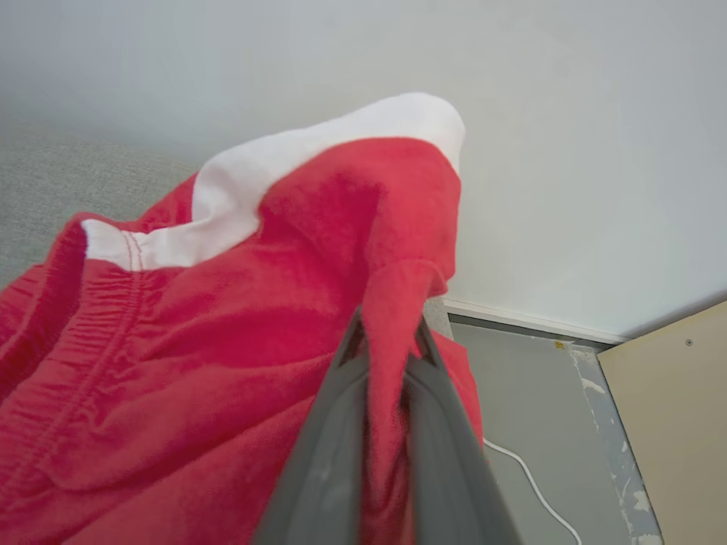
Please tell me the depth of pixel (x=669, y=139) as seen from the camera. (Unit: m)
0.359 meters
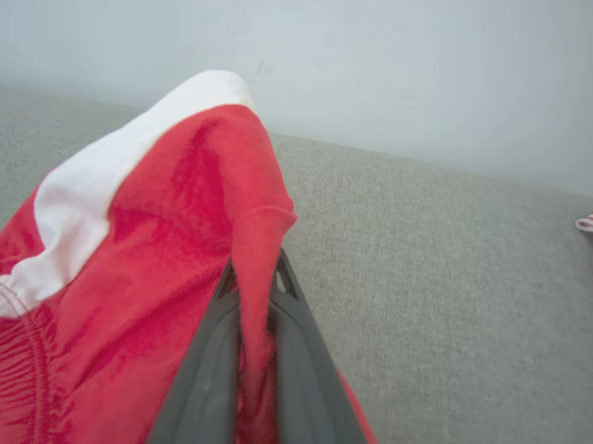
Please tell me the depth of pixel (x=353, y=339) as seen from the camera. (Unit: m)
0.143 meters
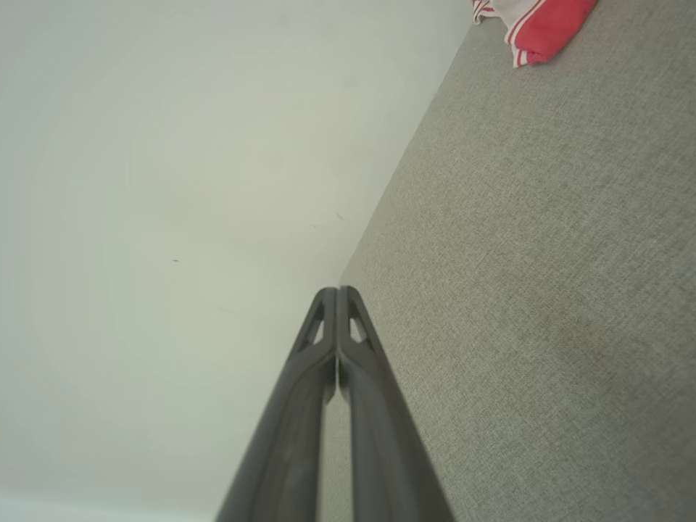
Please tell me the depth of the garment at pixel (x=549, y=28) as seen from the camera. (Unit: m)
0.226 meters
